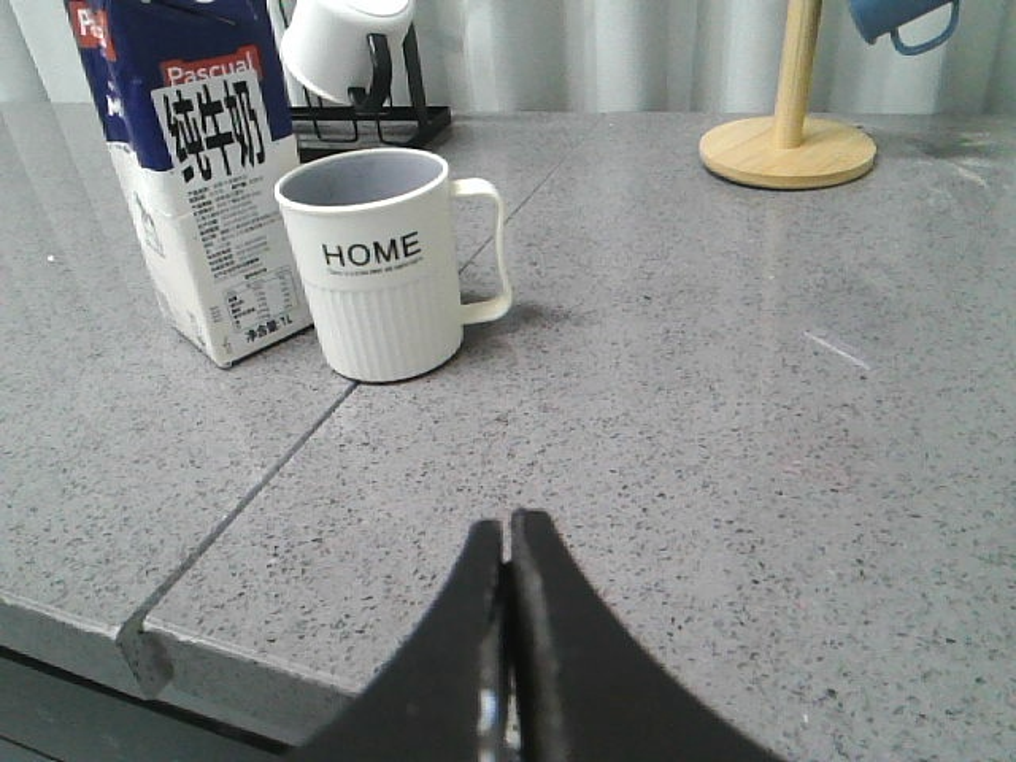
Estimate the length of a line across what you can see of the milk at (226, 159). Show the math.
Actual size ≈ 9.1 cm
Endpoints: (123, 191), (296, 138)
Apparent size = √((296 − 123)² + (191 − 138)²) = 181 px
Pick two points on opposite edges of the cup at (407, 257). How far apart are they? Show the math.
Actual size ≈ 11.7 cm
Endpoints: (374, 147), (439, 365)
Apparent size = √((439 − 374)² + (365 − 147)²) = 227 px
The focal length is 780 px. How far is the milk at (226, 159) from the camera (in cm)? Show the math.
Distance = focal length × actual size ÷ apparent size = 780 × 9.1 ÷ 181 = 39.2 cm
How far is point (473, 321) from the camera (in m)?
0.414
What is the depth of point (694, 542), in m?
0.289
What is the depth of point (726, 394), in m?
0.363
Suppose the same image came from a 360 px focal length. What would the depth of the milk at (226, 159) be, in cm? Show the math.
Distance = focal length × actual size ÷ apparent size = 360 × 9.1 ÷ 181 = 18.1 cm
